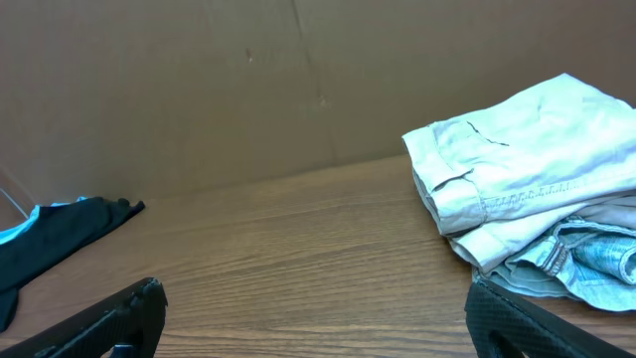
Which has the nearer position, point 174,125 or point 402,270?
point 402,270

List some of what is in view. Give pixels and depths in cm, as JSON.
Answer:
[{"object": "shorts", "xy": [526, 149], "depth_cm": 32.9}]

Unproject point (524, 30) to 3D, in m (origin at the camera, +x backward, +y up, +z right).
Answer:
(-0.497, 0.230, 0.326)

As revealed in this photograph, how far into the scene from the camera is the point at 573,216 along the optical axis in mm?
272

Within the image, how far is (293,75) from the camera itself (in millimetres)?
572

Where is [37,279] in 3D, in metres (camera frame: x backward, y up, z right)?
(-0.553, -0.177, -0.482)

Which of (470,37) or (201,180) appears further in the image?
(201,180)

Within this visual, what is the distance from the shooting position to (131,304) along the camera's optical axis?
0.257ft

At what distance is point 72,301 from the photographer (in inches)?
18.35

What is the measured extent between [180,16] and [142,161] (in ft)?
1.085

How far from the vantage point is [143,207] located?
722 millimetres

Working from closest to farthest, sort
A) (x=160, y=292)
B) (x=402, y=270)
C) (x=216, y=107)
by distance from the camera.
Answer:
(x=160, y=292)
(x=402, y=270)
(x=216, y=107)

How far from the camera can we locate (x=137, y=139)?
680 mm

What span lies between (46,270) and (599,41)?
100.0 centimetres

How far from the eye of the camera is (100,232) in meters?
0.647

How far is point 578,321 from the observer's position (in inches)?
9.92

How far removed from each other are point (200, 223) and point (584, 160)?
1.800ft

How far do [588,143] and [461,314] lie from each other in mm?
201
